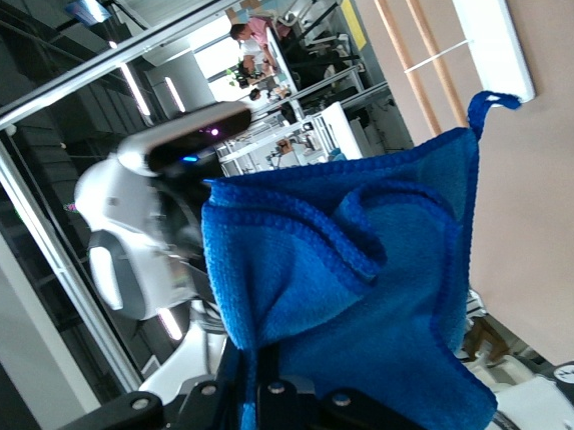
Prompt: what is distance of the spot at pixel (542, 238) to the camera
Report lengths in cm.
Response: It's about 68.6 cm away.

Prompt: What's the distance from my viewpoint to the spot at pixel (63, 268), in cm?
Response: It's roughly 121.9 cm from the lens.

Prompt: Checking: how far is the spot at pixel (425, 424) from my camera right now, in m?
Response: About 0.143 m.

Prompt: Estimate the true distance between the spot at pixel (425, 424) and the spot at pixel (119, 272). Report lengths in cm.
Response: Estimated: 19.0 cm.

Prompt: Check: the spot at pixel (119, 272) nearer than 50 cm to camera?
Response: yes

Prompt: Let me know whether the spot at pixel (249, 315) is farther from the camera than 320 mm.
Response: no

